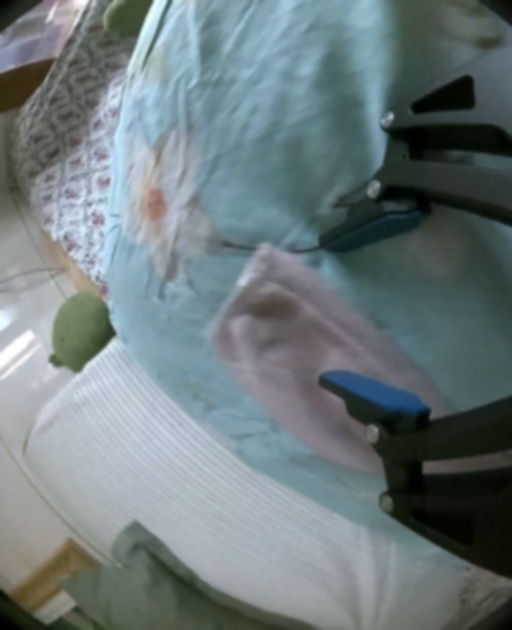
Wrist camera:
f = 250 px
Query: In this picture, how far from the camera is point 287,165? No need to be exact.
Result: 0.12 m
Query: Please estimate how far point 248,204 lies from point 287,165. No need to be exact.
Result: 0.03 m
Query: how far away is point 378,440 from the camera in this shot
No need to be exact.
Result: 0.07 m
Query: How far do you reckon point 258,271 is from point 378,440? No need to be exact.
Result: 0.11 m
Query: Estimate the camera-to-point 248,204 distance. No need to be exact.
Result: 0.14 m
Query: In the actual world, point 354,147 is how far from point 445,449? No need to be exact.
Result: 0.13 m
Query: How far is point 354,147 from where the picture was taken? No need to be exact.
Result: 0.10 m
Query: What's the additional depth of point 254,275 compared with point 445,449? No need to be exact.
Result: 0.11 m
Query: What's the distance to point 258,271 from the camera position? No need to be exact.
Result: 0.15 m
